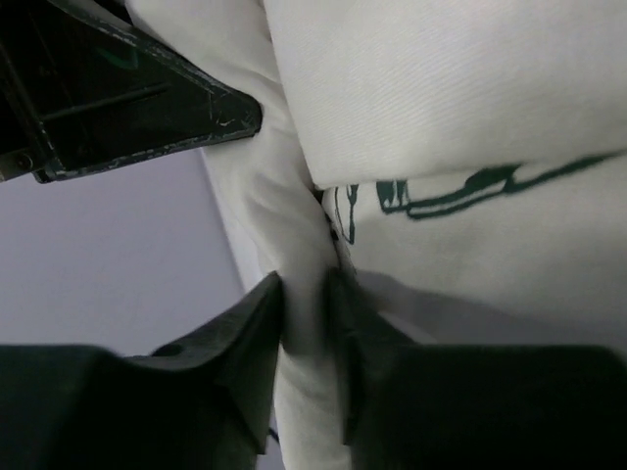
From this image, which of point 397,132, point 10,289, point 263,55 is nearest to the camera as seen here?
point 397,132

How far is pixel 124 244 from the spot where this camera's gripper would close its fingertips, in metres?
0.496

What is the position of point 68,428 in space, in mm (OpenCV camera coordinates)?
(-23, 17, 34)

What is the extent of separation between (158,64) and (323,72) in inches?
2.82

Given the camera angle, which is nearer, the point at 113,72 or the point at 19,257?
the point at 113,72

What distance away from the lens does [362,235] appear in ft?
0.372

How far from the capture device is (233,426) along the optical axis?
79 mm

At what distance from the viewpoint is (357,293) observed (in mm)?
121

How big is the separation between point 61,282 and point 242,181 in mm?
525

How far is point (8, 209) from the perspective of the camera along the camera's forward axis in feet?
1.670

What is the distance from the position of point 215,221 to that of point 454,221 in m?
0.559

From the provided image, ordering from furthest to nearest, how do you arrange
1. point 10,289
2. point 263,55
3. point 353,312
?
point 10,289
point 263,55
point 353,312

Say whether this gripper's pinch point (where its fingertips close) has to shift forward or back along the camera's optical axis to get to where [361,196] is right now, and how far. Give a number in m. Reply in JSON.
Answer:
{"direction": "back", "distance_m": 0.042}

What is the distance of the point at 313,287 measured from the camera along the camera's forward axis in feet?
0.430

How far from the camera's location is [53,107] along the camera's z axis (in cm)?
14.2

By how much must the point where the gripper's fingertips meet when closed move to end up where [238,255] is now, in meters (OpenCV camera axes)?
(-0.112, 0.013, 0.398)

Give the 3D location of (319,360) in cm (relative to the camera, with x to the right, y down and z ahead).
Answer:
(-0.1, 4.4, 13.3)

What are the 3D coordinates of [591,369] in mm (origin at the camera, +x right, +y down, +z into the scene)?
(23, 12, 32)

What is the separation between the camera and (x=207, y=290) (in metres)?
0.601

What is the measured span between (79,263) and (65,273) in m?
0.023

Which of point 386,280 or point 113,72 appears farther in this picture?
point 113,72

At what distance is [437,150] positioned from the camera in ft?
0.226

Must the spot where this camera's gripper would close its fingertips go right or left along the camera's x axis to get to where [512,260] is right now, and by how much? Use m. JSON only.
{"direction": "right", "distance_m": 0.037}

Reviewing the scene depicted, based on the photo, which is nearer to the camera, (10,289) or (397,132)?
(397,132)

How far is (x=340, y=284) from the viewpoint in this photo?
0.413 ft

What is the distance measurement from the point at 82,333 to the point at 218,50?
1.828 ft

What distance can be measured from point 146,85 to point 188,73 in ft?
0.058
